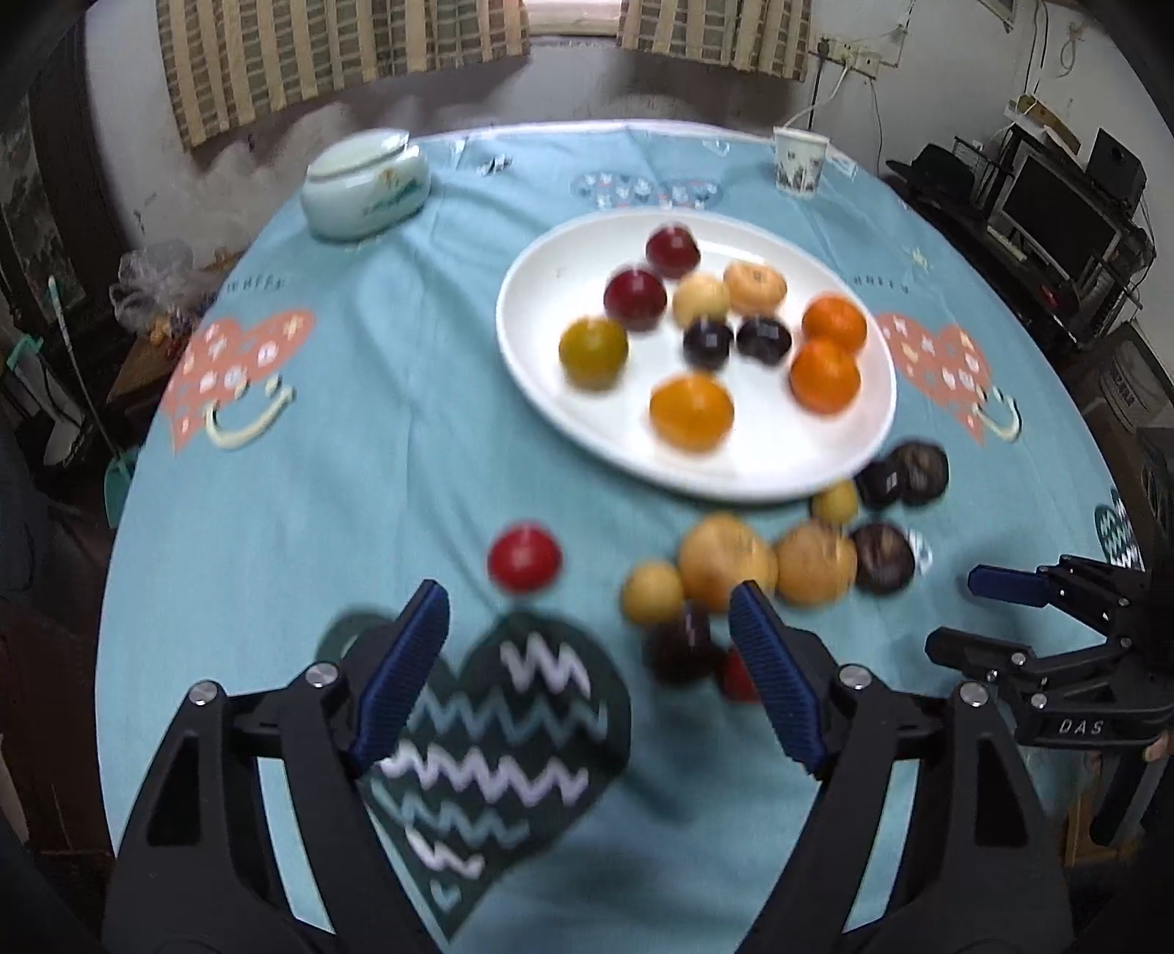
<question>Which would you need a bigger bag to carry, the small red fruit near (525, 556) or the lidded pale green ceramic dish near (365, 184)?</question>
<answer>the lidded pale green ceramic dish</answer>
<question>If both were equally far from the lens, would the lidded pale green ceramic dish near (365, 184) block less of the view behind it than the small red fruit near (525, 556)?</question>
<answer>no</answer>
<question>Say the pale blue heart-printed cloth near (353, 456) is blown rightward. Does it drift toward the edge or the middle of the image?</question>
<answer>the middle</answer>
<question>The gripper is over the small red fruit near (525, 556) and must go to the patterned paper cup. Which way across the image should it move, left or right?</question>
<answer>right</answer>
<question>If pixel rows were numbered from the bottom of the photo upward, which of the small red fruit near (525, 556) or the patterned paper cup would sit on a higher-numbered row?</question>
<answer>the patterned paper cup</answer>
<question>Panning which way, left or right, would bring the lidded pale green ceramic dish near (365, 184) through the centre of the view before it exits?</question>
<answer>left</answer>
